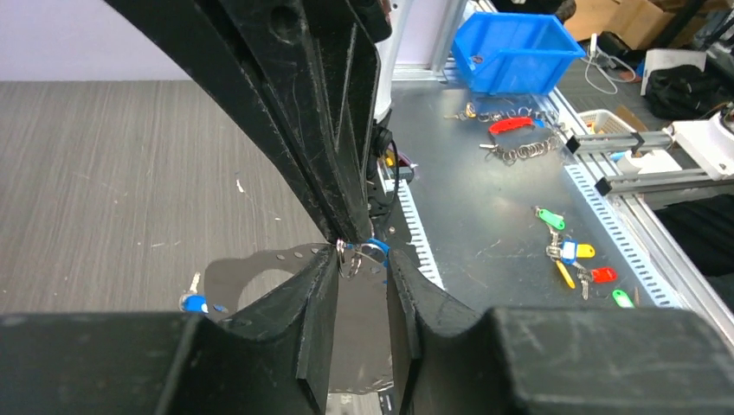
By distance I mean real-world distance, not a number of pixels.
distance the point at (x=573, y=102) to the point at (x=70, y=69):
251.9 centimeters
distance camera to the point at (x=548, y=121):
81.8 centimeters
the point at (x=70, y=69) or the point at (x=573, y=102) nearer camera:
The point at (x=70, y=69)
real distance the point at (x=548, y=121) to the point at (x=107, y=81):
90.3 centimeters
